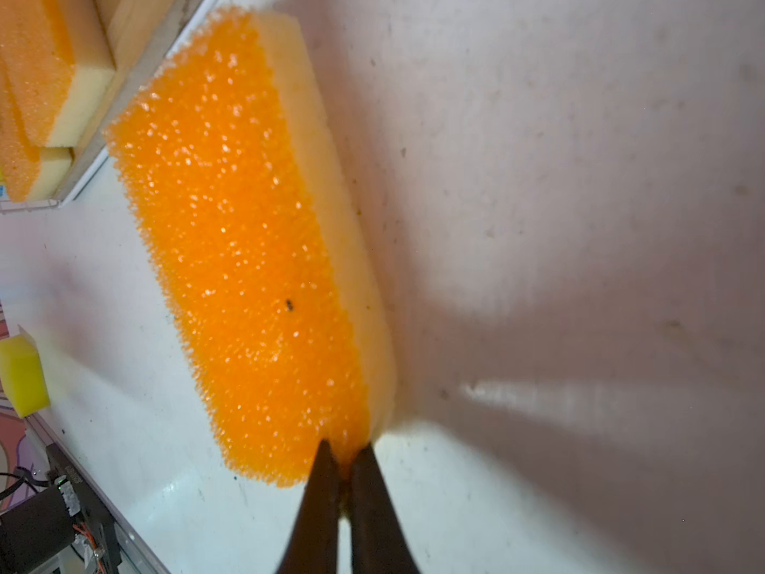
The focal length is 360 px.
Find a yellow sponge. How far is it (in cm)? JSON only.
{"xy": [16, 356], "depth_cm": 43.5}
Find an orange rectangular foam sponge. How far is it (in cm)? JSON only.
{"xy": [221, 145], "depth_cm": 8.2}
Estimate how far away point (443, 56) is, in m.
0.080
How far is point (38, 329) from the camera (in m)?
0.410
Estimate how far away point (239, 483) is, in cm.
18.1
